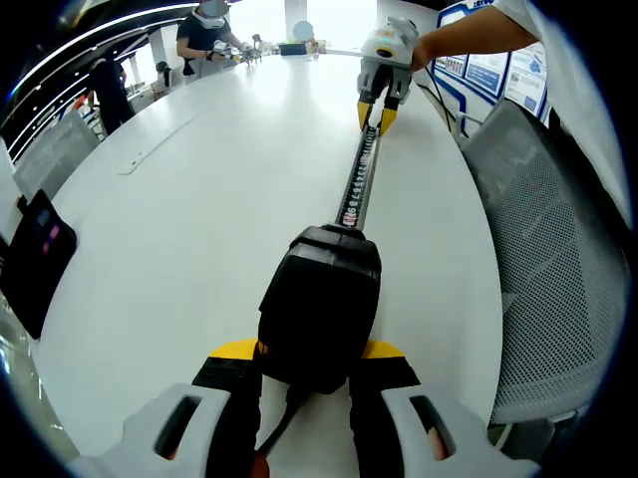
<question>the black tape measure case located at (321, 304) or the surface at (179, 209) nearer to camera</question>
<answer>the black tape measure case located at (321, 304)</answer>
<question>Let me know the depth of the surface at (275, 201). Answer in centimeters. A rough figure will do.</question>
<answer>21 cm</answer>
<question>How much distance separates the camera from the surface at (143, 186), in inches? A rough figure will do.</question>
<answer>9 in</answer>
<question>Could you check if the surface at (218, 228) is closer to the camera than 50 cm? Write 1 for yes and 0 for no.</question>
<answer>1</answer>
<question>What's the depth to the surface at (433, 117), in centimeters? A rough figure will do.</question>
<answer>39 cm</answer>
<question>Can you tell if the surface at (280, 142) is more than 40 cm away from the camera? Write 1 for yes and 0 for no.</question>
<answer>0</answer>
